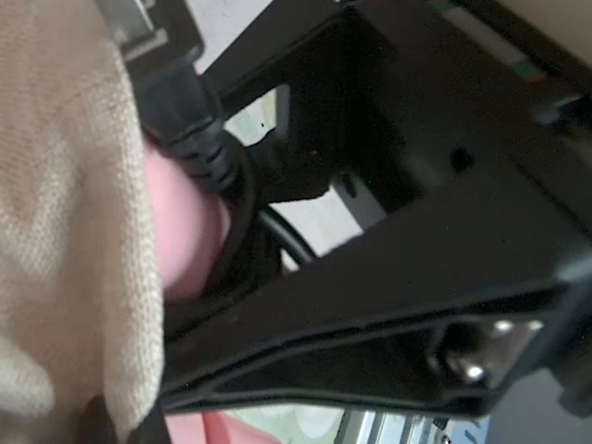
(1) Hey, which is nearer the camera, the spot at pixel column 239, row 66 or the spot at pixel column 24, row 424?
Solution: spot at pixel column 24, row 424
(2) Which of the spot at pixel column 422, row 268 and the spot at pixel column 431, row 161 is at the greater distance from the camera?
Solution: spot at pixel column 431, row 161
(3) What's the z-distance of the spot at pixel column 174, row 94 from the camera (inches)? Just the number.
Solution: 4.2
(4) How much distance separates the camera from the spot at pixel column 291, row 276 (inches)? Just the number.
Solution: 4.3
